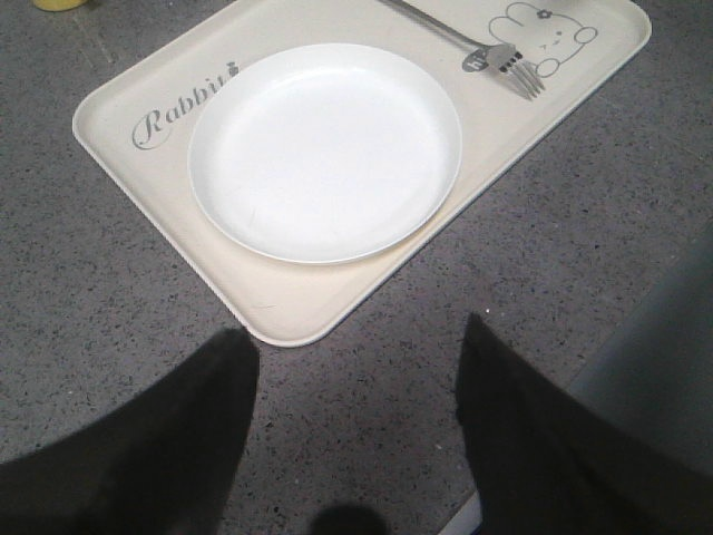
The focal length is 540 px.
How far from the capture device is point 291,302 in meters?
0.334

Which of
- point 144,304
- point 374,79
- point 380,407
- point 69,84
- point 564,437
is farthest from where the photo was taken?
point 69,84

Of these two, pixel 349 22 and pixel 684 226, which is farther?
pixel 349 22

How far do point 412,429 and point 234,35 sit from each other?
34.0 cm

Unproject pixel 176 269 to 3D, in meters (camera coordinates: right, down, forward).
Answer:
(-0.116, 0.017, 0.353)

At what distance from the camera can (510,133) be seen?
1.264ft

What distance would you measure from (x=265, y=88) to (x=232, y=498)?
0.277 meters

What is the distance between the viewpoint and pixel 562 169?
0.369 metres

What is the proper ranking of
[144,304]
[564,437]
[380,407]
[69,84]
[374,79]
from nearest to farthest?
1. [564,437]
2. [380,407]
3. [144,304]
4. [374,79]
5. [69,84]

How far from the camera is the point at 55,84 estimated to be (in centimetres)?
44.2

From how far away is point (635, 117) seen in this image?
386 millimetres

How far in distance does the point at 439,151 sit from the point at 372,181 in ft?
0.165

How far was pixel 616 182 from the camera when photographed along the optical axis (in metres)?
0.361

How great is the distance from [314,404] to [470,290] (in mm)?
114

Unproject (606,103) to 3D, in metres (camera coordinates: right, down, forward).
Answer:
(0.178, -0.100, 0.393)

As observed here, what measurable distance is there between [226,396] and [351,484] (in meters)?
0.207

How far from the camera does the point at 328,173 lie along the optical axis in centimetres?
37.5

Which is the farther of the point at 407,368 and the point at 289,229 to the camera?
the point at 289,229

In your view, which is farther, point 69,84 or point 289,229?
point 69,84

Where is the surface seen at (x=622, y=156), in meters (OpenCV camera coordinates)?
(0.178, -0.058, 0.371)

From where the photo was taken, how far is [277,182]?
14.75 inches

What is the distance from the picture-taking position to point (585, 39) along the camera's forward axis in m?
0.423

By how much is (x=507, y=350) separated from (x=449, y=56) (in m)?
0.364
